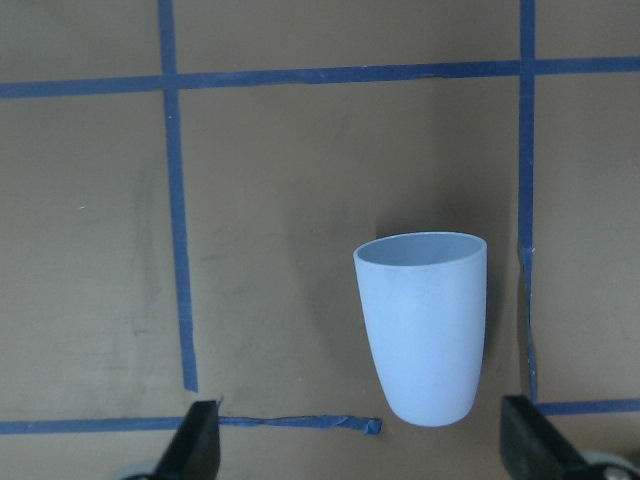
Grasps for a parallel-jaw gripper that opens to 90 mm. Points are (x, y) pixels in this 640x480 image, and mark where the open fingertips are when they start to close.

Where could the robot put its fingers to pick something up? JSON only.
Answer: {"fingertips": [[352, 343], [497, 323]]}

